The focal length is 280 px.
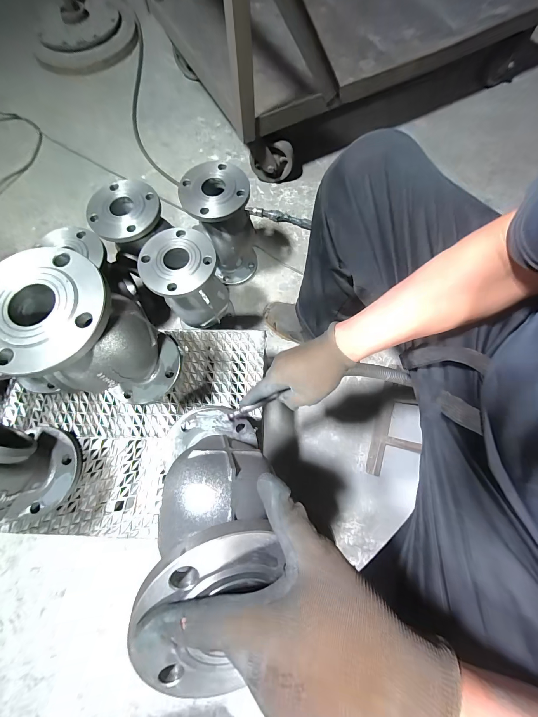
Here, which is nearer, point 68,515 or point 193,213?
point 68,515

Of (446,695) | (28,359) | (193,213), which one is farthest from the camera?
(193,213)

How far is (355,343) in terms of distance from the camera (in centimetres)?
33.9

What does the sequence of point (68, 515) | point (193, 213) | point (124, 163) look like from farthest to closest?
point (124, 163) > point (193, 213) > point (68, 515)

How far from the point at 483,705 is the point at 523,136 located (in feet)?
5.290

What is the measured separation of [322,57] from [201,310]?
0.717 meters

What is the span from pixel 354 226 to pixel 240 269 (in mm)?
503

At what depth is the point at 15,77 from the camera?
3.678ft

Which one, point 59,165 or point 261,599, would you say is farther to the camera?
point 59,165

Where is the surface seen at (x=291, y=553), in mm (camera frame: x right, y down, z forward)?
(16, 142, 201)

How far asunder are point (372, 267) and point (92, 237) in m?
0.566

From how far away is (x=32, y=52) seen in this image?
111.7 centimetres

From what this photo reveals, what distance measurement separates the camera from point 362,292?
17.58 inches

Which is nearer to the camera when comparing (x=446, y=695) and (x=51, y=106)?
(x=446, y=695)

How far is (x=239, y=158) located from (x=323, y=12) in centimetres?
60.9

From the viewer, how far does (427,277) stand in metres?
0.315

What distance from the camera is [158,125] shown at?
1034mm

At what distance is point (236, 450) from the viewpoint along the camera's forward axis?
331 millimetres

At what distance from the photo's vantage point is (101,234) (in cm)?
57.6

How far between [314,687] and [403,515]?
0.603 m

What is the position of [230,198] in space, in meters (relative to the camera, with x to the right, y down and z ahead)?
(-0.083, -0.345, 0.593)

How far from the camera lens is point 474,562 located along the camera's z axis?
10.78 inches

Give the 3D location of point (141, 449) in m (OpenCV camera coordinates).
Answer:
(-0.242, 0.173, 0.525)
